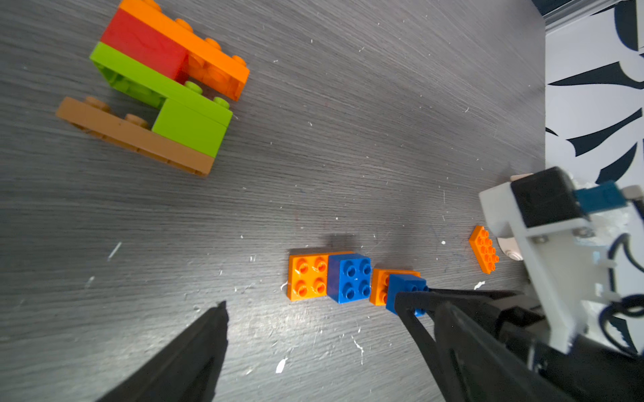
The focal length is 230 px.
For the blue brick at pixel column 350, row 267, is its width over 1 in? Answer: yes
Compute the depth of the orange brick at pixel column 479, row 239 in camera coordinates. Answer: 325 mm
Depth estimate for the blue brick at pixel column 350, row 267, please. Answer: 175 mm
